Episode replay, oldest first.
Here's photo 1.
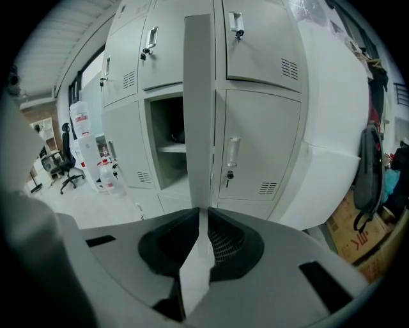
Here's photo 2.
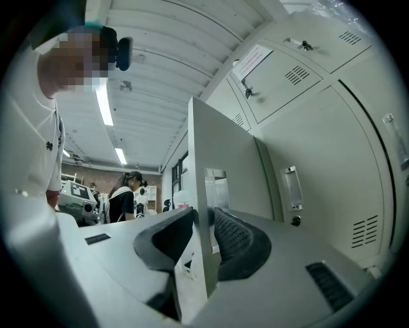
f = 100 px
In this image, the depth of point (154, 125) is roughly 2090 mm.
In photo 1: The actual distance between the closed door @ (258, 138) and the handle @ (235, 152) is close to 95 mm.
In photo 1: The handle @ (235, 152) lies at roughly 324 mm from the camera.
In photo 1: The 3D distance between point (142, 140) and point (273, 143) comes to 506 mm.
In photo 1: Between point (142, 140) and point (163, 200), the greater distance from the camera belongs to point (163, 200).
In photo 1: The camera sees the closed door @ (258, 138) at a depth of 290 mm.
